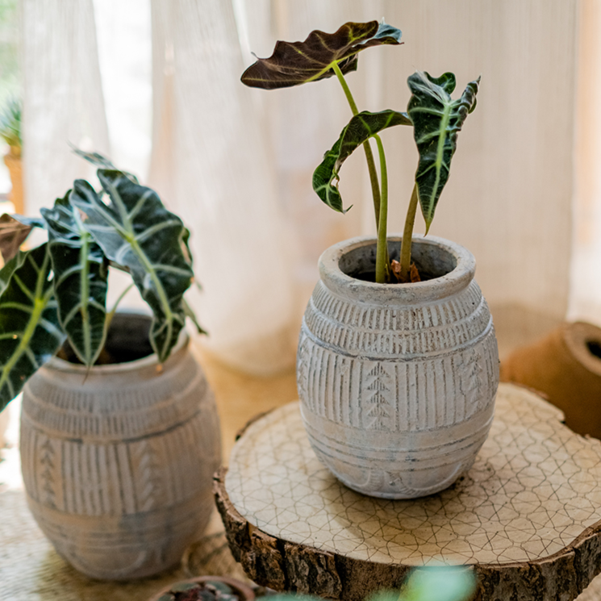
The tan ceramic vessel at (396,369) — how wide is it in reality? (Unit: m) Tell me briefly.

Probably around 0.138 m.

Teleop here, how wide is the terracotta planter at (120,457) so I can set the jaws? (Unit: m) Tell me briefly.

About 0.161 m, judging by the image.

camera to the tan ceramic vessel at (396,369) distance pls
(Unit: m) Tell me briefly.

The camera is 0.744 m from the tan ceramic vessel at (396,369).

How wide must the gripper open to fit around the arrowhead-shaped leaf at (141,247)? (Unit: m) Tell me briefly.

About 0.058 m across.

How much is the width of the alocasia plant at (368,125)? (Unit: m) Tell me briefly.

Just about 0.144 m.

